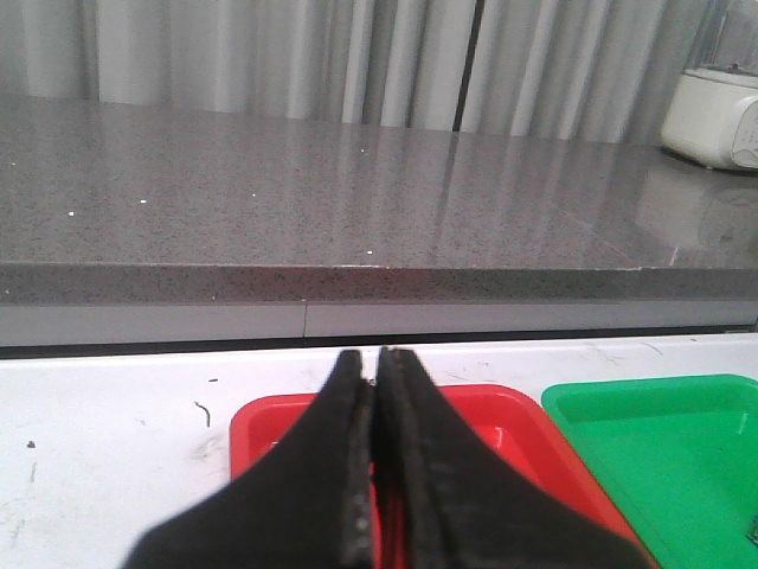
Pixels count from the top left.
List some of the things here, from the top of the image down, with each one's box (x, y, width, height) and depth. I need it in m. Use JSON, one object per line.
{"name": "white appliance", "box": [0, 333, 758, 236], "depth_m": 0.442}
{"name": "green plastic tray", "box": [542, 375, 216, 194], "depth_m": 0.513}
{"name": "red plastic tray", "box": [230, 385, 410, 158], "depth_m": 0.513}

